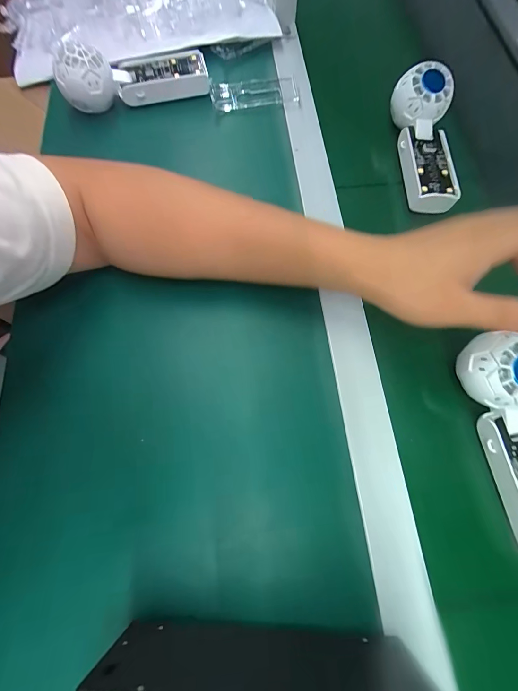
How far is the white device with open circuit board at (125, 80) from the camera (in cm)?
38.0
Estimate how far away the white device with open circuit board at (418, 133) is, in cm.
34.6
